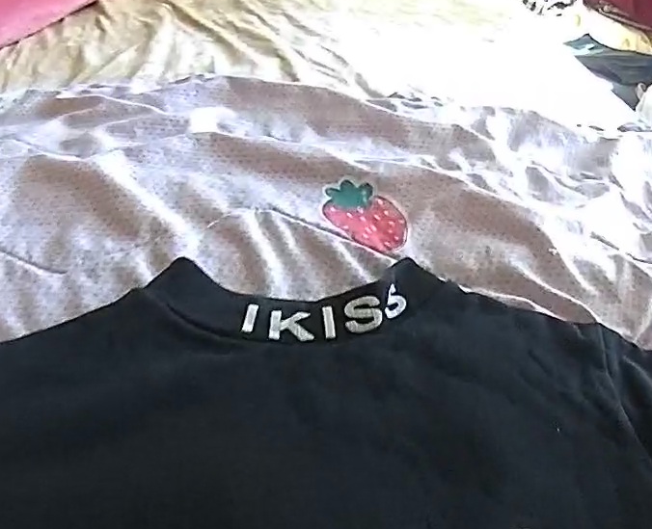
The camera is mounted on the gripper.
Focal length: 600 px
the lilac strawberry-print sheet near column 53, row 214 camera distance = 34.9 centimetres.
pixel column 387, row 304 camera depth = 32.0 centimetres.
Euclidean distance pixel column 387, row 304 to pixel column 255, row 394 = 9.2 centimetres.
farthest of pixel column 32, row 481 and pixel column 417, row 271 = Pixel column 417, row 271.
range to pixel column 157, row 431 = 24.5 centimetres.
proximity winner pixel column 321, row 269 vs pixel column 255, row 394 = Pixel column 255, row 394.
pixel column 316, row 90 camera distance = 52.0 centimetres.
